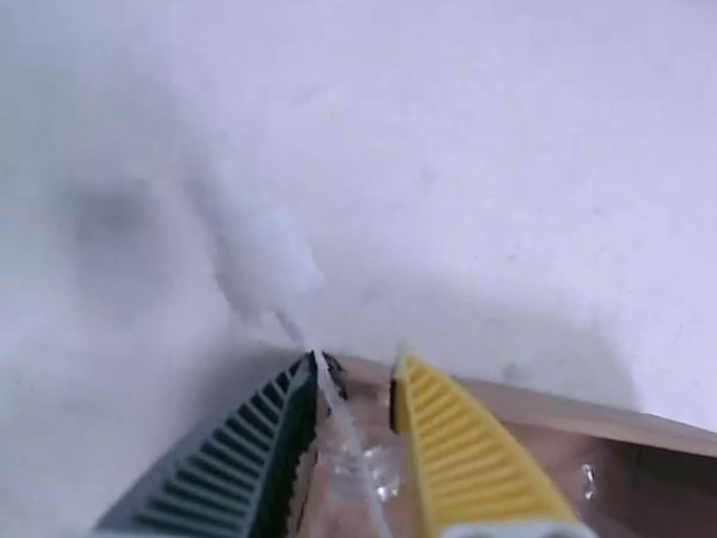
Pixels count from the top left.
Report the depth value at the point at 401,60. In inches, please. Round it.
8 inches.
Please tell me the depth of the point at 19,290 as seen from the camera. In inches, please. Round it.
6 inches.
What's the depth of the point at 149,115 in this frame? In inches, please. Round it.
6 inches.
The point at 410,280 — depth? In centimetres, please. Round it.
19 centimetres.
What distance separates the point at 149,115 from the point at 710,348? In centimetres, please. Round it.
25 centimetres.
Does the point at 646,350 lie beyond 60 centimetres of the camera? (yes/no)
No.
